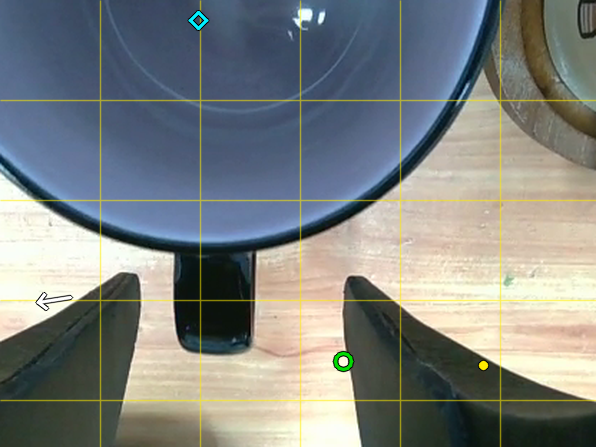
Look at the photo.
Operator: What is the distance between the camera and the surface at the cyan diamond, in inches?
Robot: 6.2 in.
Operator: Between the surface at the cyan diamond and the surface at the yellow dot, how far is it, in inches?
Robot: 4.7 in.
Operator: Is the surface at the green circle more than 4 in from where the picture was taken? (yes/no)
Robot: Yes.
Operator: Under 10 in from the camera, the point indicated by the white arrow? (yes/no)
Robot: Yes.
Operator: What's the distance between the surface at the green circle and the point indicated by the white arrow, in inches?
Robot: 4.7 in.
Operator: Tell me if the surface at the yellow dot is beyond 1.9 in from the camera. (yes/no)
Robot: Yes.
